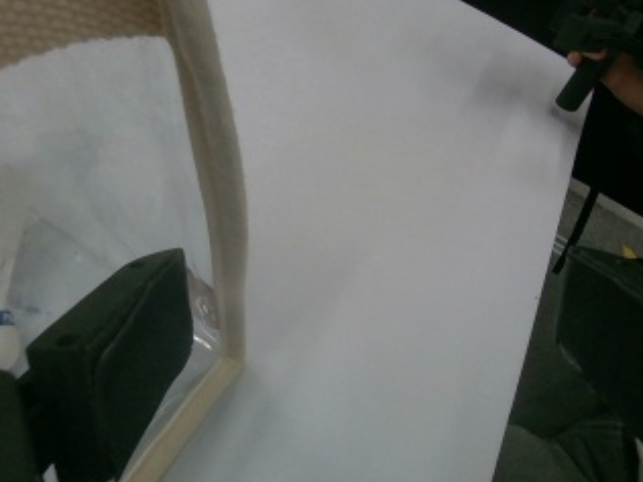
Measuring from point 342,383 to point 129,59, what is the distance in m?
0.26

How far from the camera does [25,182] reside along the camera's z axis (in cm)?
23.2

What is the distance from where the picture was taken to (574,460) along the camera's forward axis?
0.39 metres

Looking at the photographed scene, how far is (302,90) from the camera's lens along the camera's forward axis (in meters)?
0.35

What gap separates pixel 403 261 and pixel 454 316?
0.04 m

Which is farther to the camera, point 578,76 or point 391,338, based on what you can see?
point 578,76

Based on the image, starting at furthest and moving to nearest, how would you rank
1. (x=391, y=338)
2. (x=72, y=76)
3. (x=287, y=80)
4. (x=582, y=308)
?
(x=287, y=80) → (x=72, y=76) → (x=391, y=338) → (x=582, y=308)

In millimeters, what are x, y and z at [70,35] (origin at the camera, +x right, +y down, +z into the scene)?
(-41, -34, 73)

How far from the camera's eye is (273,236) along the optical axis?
0.846 feet

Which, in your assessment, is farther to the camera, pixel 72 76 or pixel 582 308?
pixel 72 76

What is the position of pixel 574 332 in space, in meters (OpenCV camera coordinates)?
(0.050, 0.018, 0.085)

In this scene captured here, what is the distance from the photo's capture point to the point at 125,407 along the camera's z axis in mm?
69

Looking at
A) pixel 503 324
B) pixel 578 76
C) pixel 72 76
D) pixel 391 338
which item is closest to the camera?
pixel 391 338

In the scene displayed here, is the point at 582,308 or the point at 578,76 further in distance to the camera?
the point at 578,76

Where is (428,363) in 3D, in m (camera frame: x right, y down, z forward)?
(0.057, 0.065, 0.235)

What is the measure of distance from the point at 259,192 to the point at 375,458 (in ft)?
0.54

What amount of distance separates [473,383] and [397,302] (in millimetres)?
59

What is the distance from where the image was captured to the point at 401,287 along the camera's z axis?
26.1 cm

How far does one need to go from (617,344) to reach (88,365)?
0.09 metres

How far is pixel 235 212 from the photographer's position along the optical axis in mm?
115

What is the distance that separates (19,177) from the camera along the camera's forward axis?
0.23 m

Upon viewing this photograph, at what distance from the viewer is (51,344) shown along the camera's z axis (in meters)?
0.06

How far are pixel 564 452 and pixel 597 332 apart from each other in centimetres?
40.5
